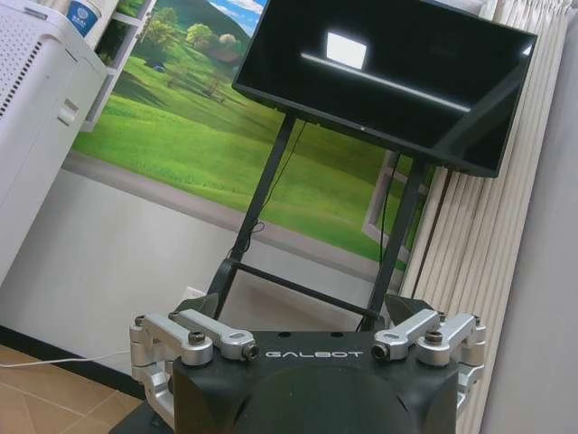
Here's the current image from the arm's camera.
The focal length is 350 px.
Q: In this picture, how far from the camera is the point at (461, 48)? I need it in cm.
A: 127.2 cm
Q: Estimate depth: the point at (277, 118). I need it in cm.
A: 148.8 cm
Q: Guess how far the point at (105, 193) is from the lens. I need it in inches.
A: 55.7 in
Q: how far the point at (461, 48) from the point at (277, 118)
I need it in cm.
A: 73.2 cm
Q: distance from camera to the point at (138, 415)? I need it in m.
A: 1.003 m
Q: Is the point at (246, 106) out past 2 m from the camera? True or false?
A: False
